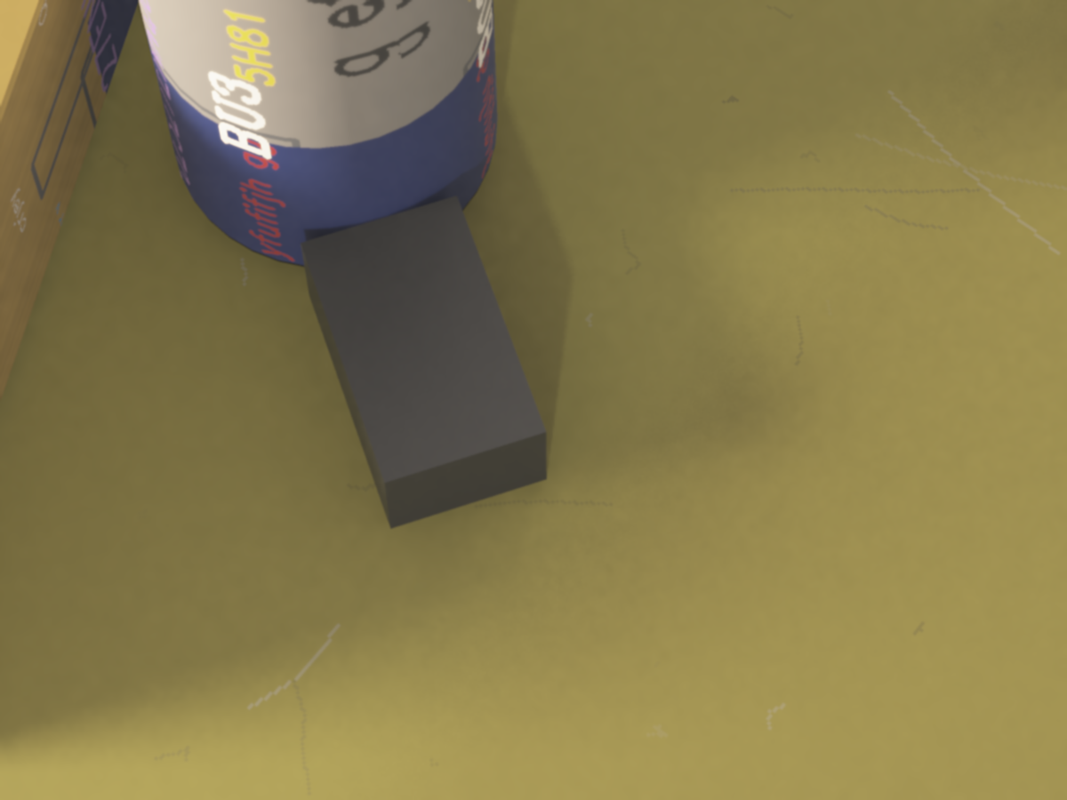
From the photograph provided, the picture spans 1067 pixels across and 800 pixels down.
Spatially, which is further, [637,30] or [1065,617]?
[637,30]

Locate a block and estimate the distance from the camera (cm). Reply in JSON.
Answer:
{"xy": [425, 362], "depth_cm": 56.9}

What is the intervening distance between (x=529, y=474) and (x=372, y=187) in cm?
6.3

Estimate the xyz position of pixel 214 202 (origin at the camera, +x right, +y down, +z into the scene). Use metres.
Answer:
(-0.063, -0.039, 0.591)

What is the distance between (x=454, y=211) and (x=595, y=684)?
0.096 metres

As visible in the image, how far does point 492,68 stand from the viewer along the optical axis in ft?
1.910

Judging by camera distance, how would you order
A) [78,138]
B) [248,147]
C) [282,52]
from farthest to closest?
[78,138]
[248,147]
[282,52]

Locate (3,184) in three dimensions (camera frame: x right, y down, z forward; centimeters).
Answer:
(-9.9, -4.0, 55.9)

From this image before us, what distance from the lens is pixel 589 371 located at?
0.593 meters

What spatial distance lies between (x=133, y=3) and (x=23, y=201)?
6.7cm

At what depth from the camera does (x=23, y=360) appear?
1.952 feet

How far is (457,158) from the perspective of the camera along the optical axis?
58.3 cm

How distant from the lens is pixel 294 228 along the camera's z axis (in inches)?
23.00

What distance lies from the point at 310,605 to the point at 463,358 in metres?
0.055

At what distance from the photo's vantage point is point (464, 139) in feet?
1.905

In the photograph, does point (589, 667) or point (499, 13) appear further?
point (499, 13)

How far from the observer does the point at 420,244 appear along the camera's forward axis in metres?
0.580

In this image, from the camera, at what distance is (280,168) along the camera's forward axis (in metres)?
0.563
